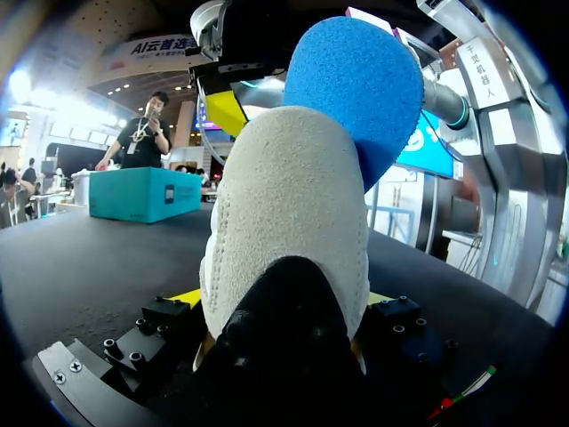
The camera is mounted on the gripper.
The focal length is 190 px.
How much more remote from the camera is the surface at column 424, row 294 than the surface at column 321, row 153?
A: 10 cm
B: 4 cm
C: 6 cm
A
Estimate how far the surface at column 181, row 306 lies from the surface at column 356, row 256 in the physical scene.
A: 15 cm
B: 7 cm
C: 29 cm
B
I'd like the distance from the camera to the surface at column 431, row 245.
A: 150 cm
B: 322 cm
A
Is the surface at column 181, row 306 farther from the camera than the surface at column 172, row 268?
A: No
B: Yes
A
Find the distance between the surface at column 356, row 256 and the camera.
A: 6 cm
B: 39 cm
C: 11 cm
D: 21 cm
A
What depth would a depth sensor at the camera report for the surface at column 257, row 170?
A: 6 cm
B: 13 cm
A
